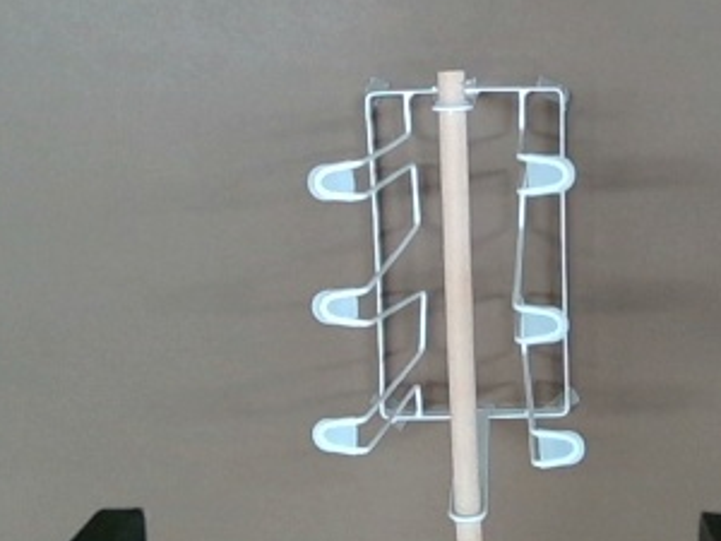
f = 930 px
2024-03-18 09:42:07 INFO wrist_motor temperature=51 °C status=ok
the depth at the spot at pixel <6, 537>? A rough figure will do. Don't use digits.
Seventy-five centimetres
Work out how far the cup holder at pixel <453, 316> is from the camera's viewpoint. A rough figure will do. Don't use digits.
Forty-seven centimetres
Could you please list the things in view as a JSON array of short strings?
["wire rack", "rod", "brown surface", "black gripper tips"]
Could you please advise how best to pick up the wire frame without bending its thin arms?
Grip its outer frame gently.
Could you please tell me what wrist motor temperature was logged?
51 °C
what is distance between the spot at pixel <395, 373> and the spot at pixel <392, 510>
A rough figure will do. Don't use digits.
Eleven centimetres
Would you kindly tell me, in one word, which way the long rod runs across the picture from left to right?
Vertically
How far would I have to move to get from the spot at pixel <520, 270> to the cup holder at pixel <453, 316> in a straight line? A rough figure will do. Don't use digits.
Eighteen centimetres
